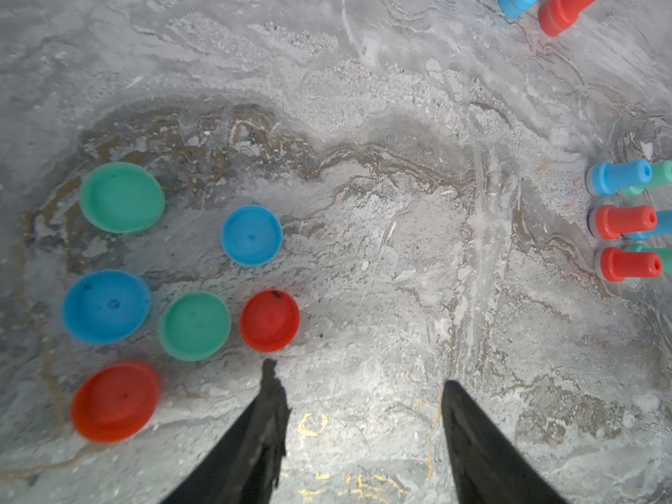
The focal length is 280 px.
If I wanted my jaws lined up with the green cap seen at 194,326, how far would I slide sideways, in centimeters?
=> Left by 7.2cm.
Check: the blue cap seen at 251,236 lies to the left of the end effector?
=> Yes.
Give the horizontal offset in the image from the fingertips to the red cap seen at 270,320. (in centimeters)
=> Left by 4.4cm.
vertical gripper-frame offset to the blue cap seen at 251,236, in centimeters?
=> Up by 2.9cm.
